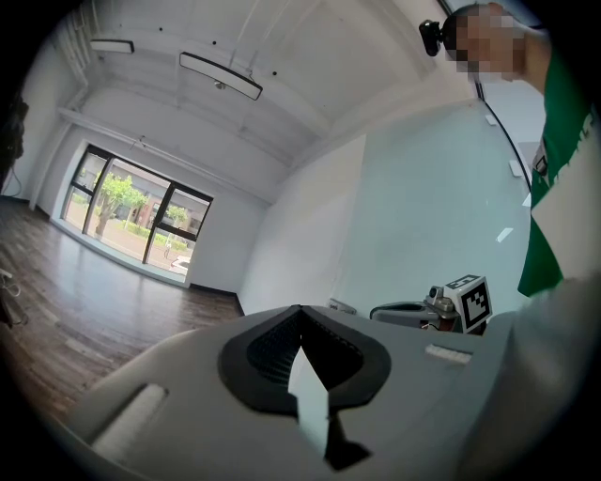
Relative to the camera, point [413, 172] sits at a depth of 65 cm.
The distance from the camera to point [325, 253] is 107 cm.
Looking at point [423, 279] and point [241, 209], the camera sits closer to point [423, 279].
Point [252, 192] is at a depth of 246 cm.
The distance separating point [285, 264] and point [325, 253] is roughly 59 cm.
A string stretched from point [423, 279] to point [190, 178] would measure 340 cm.
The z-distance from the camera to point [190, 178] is 218 cm.
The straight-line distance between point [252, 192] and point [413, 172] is 243 cm.
